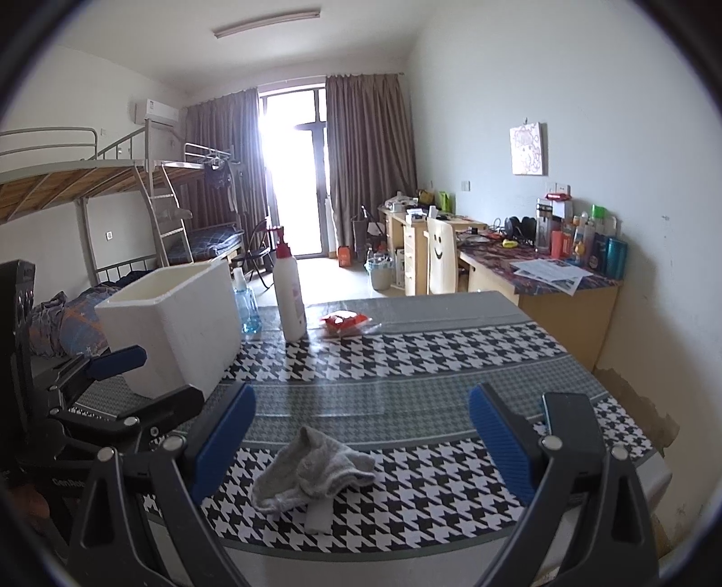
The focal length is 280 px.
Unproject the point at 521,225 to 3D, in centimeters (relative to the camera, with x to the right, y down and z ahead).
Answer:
(76.7, -39.2, 112.7)

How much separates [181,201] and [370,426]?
167.65 inches

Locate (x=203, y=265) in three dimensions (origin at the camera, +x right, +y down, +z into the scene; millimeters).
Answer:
(-257, -68, 393)

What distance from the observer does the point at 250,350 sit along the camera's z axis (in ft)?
1.49

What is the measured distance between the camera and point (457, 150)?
205.0 centimetres

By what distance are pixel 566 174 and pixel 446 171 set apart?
1672 millimetres

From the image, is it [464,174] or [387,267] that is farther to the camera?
[387,267]

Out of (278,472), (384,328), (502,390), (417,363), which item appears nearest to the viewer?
(278,472)

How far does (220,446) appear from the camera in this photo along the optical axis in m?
0.07

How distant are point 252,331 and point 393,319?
0.28 metres

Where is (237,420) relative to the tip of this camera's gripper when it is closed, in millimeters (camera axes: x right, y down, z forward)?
(-47, 5, -40)

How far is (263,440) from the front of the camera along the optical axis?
274mm

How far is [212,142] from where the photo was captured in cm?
303.1

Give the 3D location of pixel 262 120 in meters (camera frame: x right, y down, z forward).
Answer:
(-1.410, -2.668, 3.099)

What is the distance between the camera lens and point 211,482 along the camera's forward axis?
0.06 metres

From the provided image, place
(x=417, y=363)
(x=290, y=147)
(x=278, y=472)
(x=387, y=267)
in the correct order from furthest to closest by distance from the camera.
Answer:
(x=290, y=147) → (x=387, y=267) → (x=417, y=363) → (x=278, y=472)

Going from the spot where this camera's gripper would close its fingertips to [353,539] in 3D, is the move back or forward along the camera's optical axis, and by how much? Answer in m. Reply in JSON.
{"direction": "forward", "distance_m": 0.040}

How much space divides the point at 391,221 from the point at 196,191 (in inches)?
116.45

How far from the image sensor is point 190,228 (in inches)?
136.76

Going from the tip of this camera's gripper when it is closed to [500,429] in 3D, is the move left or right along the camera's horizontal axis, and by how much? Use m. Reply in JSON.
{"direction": "right", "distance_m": 0.046}

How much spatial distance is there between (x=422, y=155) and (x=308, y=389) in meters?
3.48

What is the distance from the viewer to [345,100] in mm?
3000

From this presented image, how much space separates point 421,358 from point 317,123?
3962mm

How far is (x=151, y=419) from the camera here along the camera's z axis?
9.7 cm

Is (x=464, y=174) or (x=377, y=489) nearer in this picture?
(x=377, y=489)

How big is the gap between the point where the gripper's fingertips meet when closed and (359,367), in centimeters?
27.4
